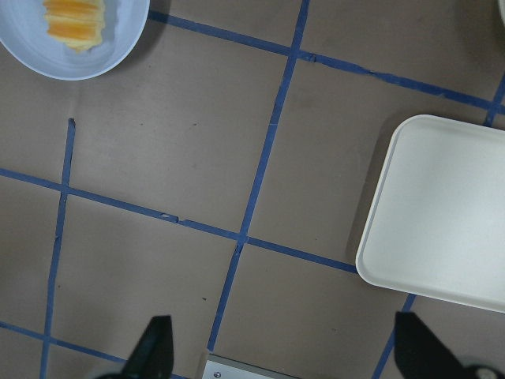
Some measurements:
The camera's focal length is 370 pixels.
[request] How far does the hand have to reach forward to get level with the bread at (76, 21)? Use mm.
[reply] About 256 mm, forward only.
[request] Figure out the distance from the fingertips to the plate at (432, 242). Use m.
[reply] approx 0.366 m
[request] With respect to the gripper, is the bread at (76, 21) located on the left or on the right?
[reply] I'd say left.
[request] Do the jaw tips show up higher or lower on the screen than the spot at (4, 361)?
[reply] The jaw tips are higher in the 2D image.
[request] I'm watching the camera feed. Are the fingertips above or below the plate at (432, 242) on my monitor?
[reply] In the photo, the fingertips are below the plate at (432, 242).
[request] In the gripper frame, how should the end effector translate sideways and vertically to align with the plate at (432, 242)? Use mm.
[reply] The gripper should go 210 mm to the right and 42 mm down.
